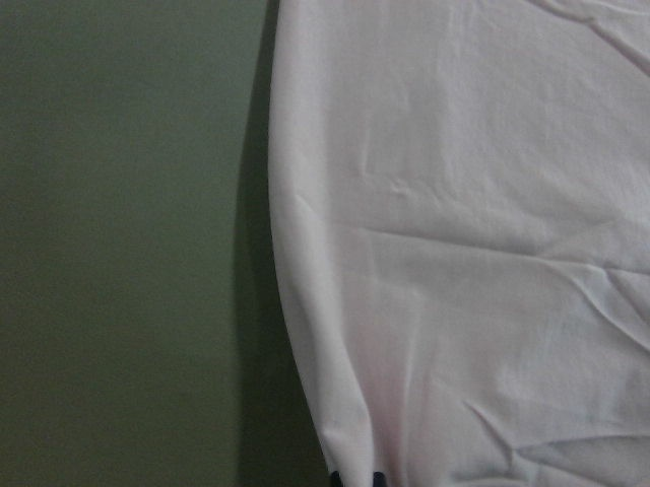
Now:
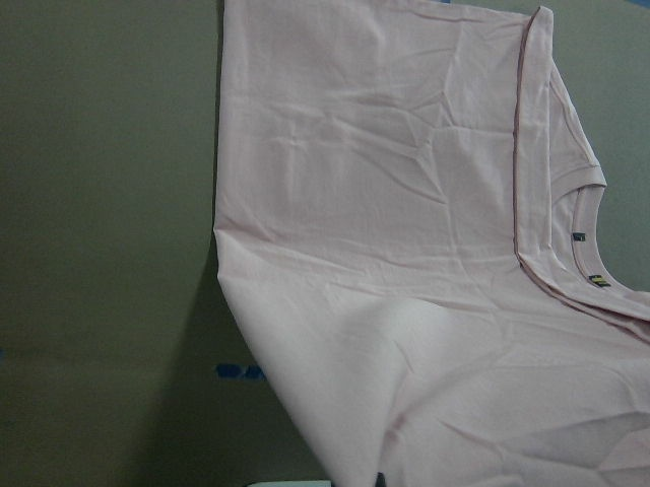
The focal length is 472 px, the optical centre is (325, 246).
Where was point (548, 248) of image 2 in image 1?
out of view
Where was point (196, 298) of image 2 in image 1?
[251, 439]
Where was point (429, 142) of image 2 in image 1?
out of view
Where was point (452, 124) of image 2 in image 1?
out of view
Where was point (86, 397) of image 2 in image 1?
out of view
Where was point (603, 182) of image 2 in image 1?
out of view
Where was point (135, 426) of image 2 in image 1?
out of view
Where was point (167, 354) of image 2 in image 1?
out of view
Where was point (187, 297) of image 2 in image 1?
[232, 436]
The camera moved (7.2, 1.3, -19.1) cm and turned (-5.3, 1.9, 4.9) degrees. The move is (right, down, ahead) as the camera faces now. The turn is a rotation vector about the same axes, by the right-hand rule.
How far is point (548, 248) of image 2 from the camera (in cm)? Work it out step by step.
In image 1: out of view, so can't triangulate
Depth ≈ 43.7 cm
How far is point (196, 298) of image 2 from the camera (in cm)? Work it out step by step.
In image 1: (251, 439)
Lens distortion: small
With the camera's turn undone = (251, 439) rotated by (5.3, -1.9, -4.9) degrees = (252, 397)
Parallax in y = 397 - 298 = 99 px
Pixels from centre = 397 - 246 = 151 px
Depth = (focal length * move down - pixels from centre * move ahead) / parallax = (472 * 1.3 - 151 * (-19.1)) / 99 = (613.6 - (-2884.1)) / 99 = 3497.7 / 99 = 35.3 cm
